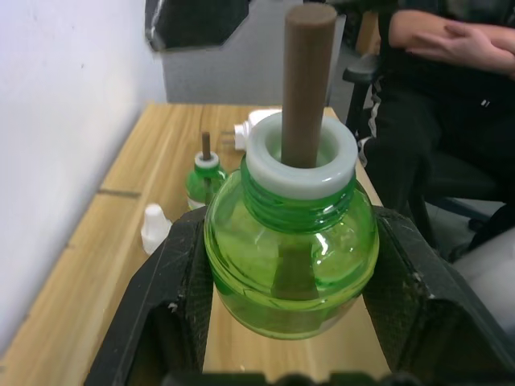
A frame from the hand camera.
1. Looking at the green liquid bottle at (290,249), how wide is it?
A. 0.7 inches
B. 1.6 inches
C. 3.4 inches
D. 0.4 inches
B. 1.6 inches
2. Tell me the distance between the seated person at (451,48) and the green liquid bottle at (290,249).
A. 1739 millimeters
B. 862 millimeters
B. 862 millimeters
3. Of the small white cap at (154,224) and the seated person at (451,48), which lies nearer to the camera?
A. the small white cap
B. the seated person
A. the small white cap
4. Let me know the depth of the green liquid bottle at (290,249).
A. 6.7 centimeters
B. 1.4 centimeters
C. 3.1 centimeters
A. 6.7 centimeters
